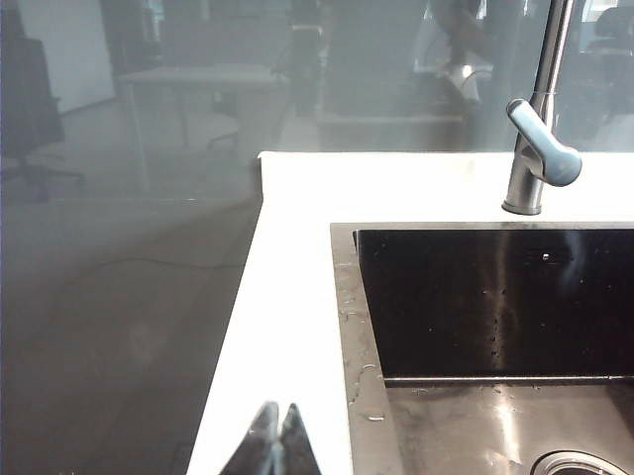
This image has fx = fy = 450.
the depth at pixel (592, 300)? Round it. Approximately 52cm.
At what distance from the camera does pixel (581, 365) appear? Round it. Approximately 55cm.
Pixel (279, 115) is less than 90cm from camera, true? Yes.
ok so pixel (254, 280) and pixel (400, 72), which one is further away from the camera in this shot Pixel (400, 72).
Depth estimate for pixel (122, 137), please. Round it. Approximately 56cm.
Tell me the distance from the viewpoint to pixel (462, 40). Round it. Approximately 57cm.
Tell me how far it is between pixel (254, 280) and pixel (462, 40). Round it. Approximately 41cm.
